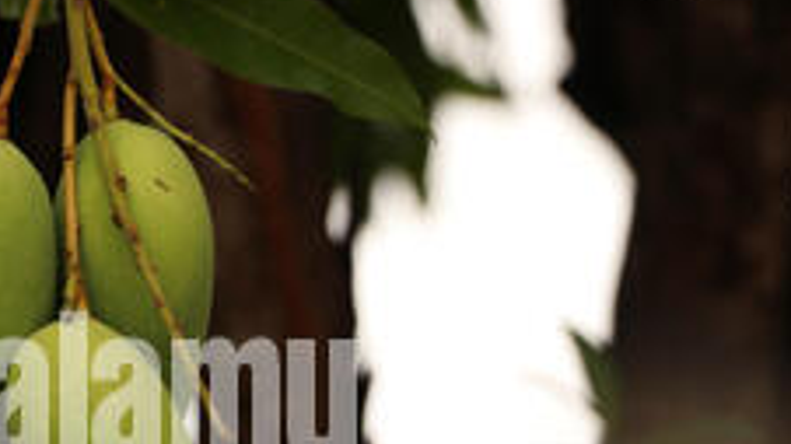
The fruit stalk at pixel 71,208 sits 0.933m from the camera.
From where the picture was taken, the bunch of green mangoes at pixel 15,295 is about 0.938m away.
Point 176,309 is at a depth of 0.962m.
